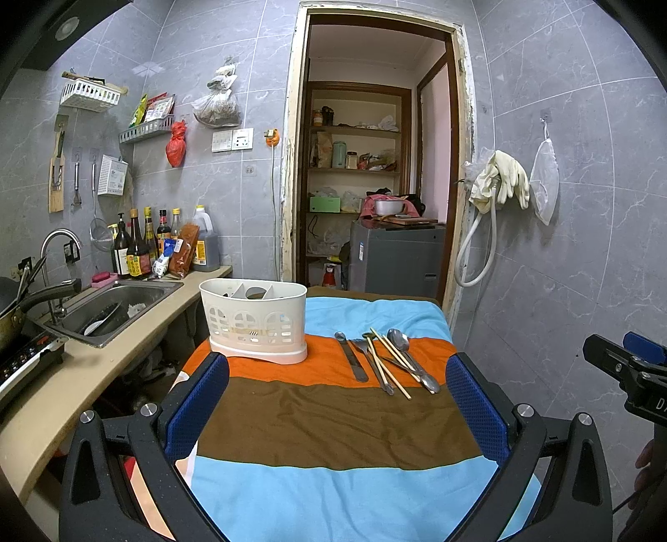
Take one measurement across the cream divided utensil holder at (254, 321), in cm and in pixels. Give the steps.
Physical span ≈ 14.0 cm
Edges: (252, 358), (254, 279)
Apparent span = √((254 - 252)² + (358 - 279)²) = 79 px
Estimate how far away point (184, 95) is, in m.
0.733
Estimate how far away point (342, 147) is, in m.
2.016
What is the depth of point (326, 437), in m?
0.273
